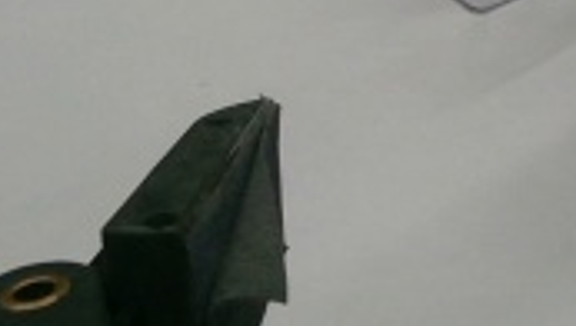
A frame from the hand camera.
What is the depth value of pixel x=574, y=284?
Pixel x=574, y=284 is at a depth of 25.9 centimetres.
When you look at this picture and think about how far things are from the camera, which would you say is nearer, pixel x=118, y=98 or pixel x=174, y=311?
Looking at pixel x=118, y=98 and pixel x=174, y=311, what sits nearer the lens is pixel x=174, y=311.
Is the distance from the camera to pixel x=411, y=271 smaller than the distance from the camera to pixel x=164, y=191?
Nope
